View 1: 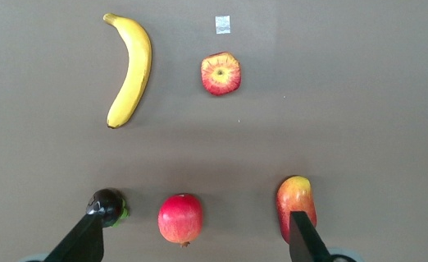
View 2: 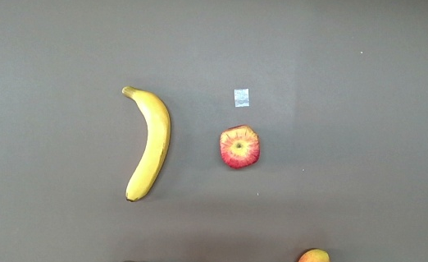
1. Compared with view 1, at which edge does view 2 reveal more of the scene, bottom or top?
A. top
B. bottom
A. top
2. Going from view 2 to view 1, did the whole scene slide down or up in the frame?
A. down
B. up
B. up
